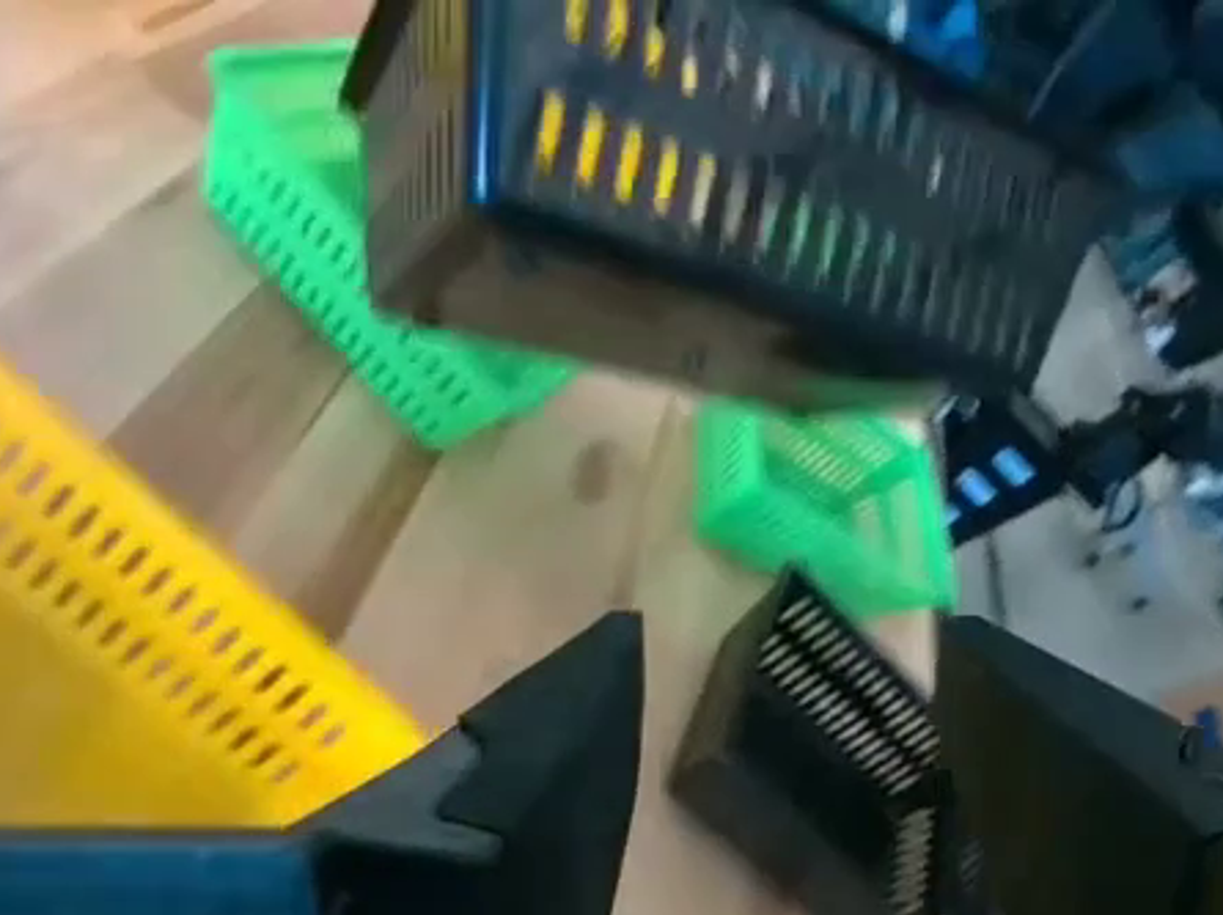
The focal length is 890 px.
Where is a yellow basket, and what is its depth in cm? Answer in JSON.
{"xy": [89, 685], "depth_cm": 22.9}
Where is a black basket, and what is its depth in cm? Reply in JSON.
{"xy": [699, 196], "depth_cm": 15.9}
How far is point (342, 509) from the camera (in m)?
0.31
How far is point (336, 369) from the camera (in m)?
0.33
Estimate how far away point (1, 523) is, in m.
0.22
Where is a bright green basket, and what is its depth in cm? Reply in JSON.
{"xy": [809, 520], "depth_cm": 42.7}
